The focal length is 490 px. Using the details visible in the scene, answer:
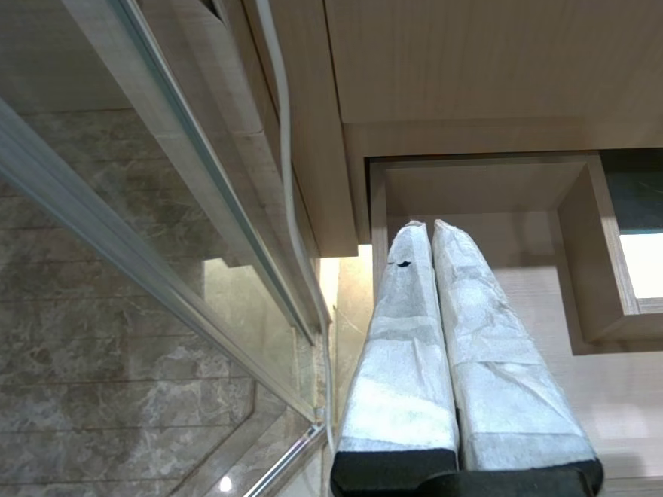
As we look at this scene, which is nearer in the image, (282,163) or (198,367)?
(282,163)

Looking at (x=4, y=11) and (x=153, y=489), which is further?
(x=153, y=489)

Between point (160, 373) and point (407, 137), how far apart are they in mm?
602

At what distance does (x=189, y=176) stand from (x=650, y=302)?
46.1 cm

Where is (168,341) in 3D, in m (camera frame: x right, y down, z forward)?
(-0.276, 0.160, 0.872)

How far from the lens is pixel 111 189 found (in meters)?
0.278

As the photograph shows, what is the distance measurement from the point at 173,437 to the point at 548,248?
641mm

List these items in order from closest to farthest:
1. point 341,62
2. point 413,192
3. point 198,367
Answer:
point 341,62 < point 413,192 < point 198,367

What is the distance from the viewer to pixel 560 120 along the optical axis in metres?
0.453

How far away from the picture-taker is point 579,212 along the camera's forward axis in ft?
1.887

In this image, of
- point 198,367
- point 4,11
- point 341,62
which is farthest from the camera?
point 198,367

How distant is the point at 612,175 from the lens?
64.7 cm

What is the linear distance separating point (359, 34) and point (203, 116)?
0.130 metres

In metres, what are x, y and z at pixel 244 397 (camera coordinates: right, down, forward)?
(-0.143, 0.250, 0.832)

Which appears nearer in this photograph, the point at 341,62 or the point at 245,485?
the point at 341,62

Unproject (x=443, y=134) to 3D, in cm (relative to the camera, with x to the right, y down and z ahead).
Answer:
(11.1, -11.2, 47.5)

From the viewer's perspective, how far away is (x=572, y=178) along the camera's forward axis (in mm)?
577

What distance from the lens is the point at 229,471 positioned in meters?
0.776

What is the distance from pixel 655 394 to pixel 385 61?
0.500 m

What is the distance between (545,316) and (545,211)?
15.1cm

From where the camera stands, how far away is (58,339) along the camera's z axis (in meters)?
0.874

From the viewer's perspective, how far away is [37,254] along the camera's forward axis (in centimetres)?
95.0

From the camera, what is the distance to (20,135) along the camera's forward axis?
0.686 feet
